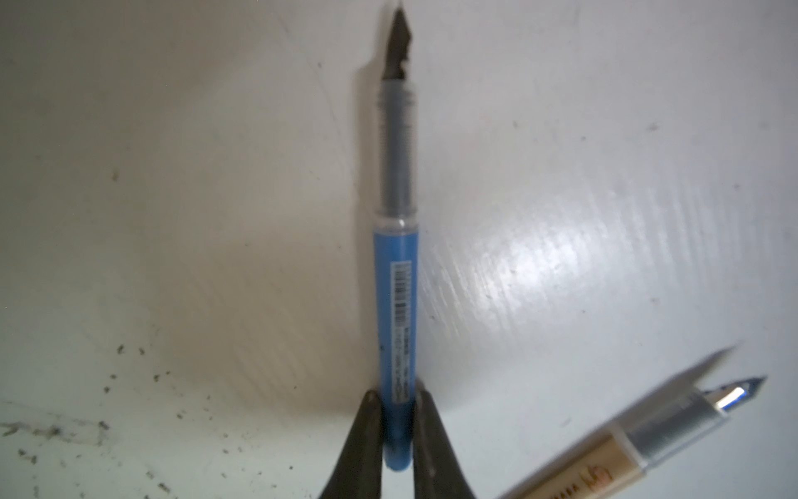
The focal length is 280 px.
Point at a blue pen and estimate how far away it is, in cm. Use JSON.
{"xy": [395, 210], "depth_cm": 6.9}
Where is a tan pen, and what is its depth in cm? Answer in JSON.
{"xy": [661, 425], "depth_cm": 9.1}
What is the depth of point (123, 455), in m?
0.104
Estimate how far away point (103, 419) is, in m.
0.099
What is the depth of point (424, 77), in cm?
6.5
